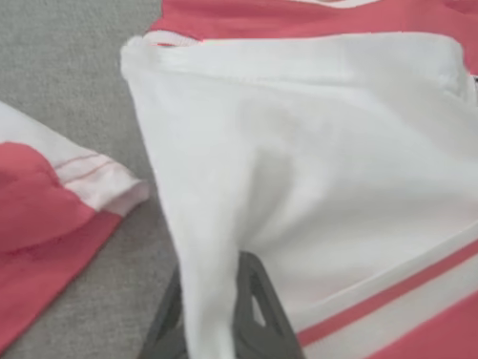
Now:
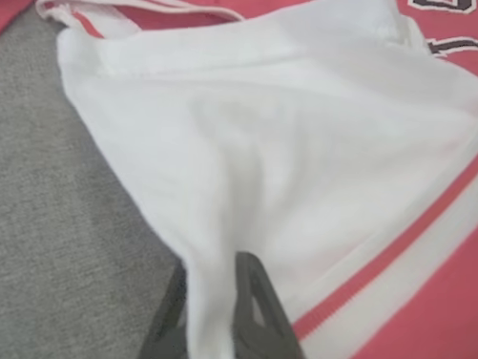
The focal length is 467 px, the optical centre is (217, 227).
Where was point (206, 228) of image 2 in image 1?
moved
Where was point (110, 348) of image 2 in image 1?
out of view
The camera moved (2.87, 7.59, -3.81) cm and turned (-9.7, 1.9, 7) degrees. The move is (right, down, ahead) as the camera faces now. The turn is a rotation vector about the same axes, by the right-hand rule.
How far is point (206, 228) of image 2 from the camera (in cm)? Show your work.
In image 1: it moved, so can't triangulate
Depth by eye ≈ 9.5 cm
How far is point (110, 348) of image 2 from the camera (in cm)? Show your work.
In image 1: out of view, so can't triangulate
Depth by eye ≈ 12.5 cm
